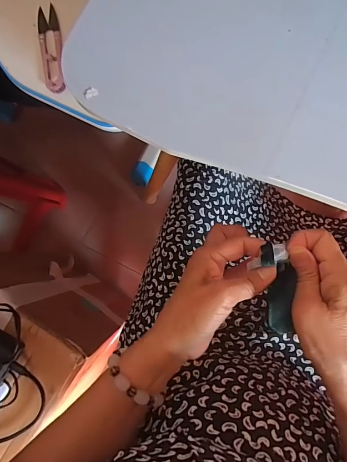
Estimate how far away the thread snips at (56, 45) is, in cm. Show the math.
Endpoints: (50, 4), (61, 93)
Physical span: about 9.7 cm
Span in the image = sqrt((61 - 50)^2 + (93 - 4)^2) = 90 px
Focal length: about 320 px
Distance = focal length * physical span / span in the image = 320 * 9.7 / 90 = 34.5 cm
